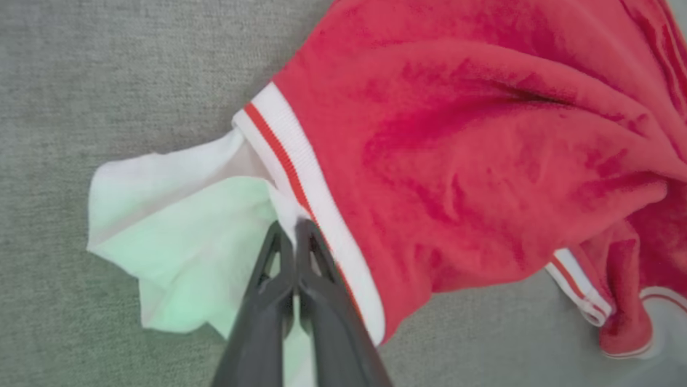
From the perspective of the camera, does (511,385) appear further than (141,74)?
Yes

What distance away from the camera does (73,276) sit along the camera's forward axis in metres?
0.104

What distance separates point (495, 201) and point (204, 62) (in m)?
0.130

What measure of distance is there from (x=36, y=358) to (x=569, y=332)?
257 mm

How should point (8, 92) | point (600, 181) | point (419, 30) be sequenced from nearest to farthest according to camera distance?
point (8, 92)
point (419, 30)
point (600, 181)

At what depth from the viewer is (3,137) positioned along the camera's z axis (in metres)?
0.094

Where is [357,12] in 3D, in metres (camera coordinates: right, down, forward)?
(0.006, -0.072, 0.139)

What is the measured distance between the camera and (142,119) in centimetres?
11.1

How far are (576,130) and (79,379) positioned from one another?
22.6 centimetres

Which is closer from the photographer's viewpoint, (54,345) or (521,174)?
(54,345)

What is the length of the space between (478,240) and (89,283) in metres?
0.149

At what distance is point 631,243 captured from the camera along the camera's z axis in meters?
0.220

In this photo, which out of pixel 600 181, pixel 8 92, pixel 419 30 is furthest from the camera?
pixel 600 181

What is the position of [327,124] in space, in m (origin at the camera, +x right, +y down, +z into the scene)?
(-0.006, -0.025, 0.130)

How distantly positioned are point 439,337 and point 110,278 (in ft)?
0.479

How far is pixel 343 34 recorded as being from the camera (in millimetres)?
136

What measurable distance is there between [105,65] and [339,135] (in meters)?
0.084

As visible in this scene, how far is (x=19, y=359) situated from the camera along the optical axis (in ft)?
0.327

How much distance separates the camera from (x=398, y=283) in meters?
0.143

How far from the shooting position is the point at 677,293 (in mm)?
233

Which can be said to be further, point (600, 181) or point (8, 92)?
point (600, 181)

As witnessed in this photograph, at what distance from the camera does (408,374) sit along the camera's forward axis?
0.567ft

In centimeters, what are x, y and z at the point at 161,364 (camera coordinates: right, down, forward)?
(-6.2, 5.9, 11.7)
